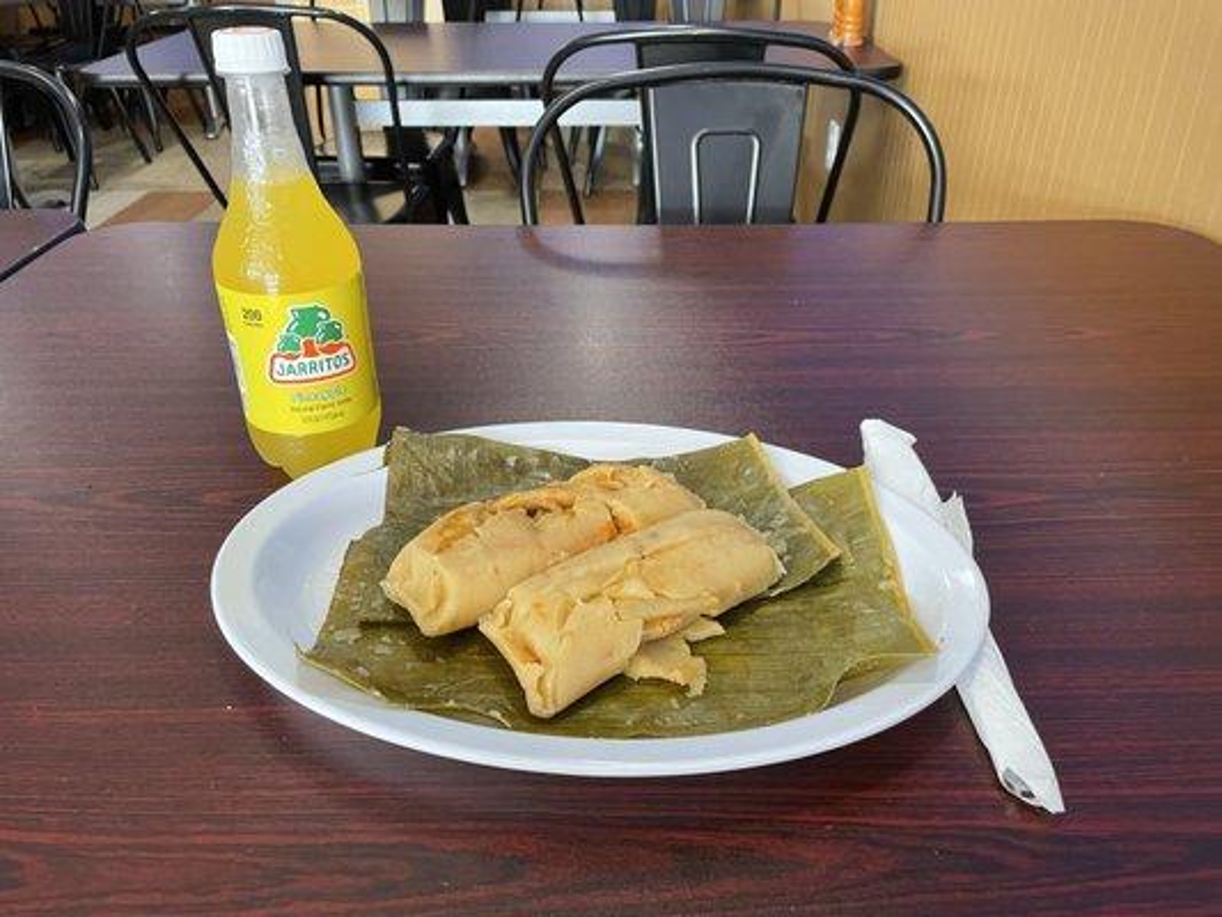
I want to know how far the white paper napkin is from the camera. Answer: 555 mm
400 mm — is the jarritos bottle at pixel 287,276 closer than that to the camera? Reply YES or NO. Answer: NO
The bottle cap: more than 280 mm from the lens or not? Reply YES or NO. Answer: YES
